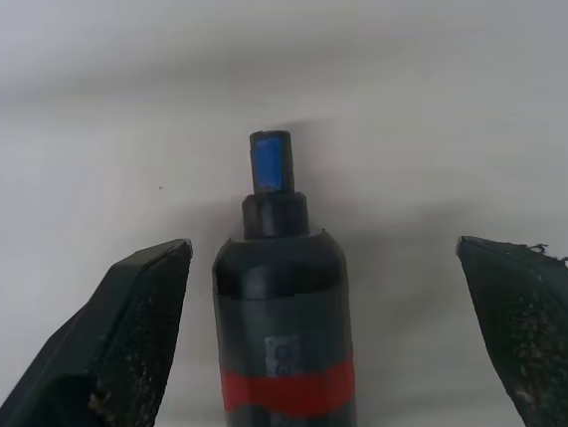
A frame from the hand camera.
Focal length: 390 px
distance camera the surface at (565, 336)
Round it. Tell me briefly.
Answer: The surface at (565, 336) is at a depth of 6 cm.
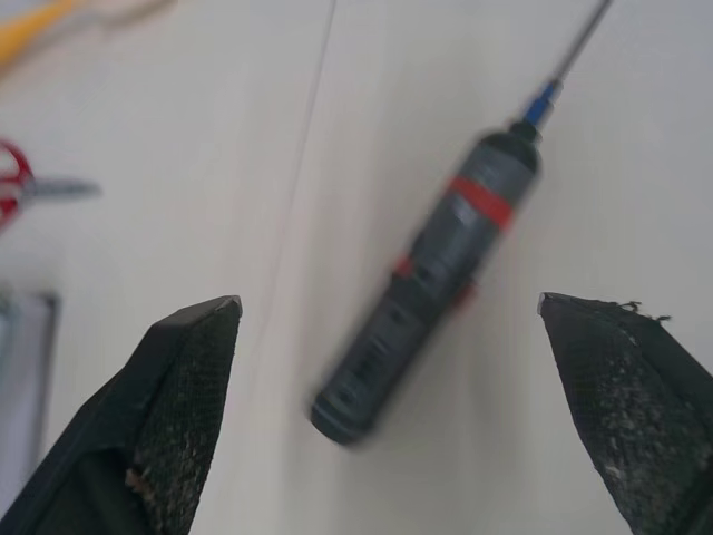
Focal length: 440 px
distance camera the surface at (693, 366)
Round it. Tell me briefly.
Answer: The surface at (693, 366) is at a depth of 6 cm.
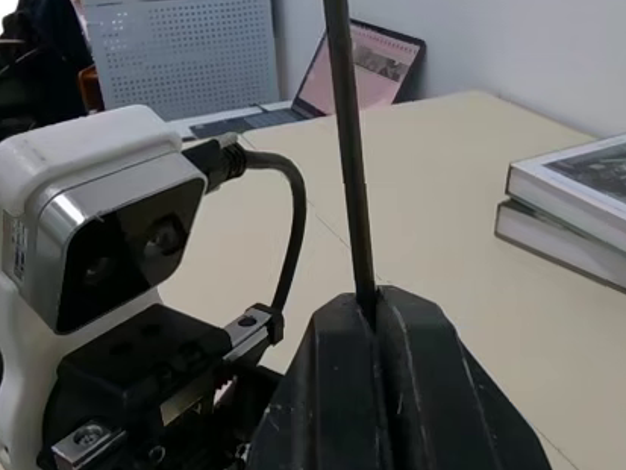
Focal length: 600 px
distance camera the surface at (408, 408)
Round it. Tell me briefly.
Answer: The surface at (408, 408) is at a depth of 7 cm.
